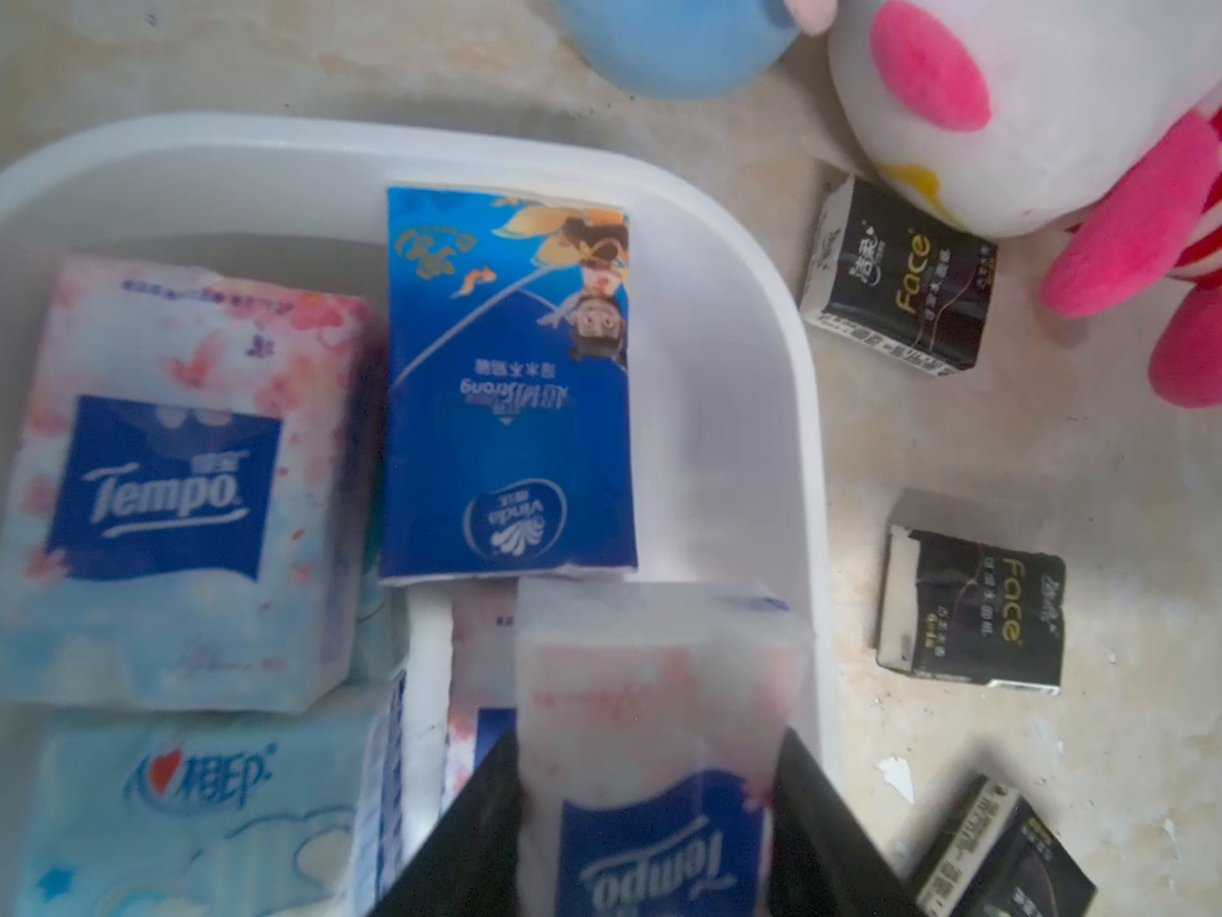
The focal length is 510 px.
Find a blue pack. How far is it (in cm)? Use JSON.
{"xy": [506, 272], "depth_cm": 10.8}
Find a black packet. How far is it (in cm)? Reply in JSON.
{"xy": [899, 281], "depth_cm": 17.7}
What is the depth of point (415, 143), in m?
0.101
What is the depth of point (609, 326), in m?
0.112
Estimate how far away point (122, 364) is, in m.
0.088
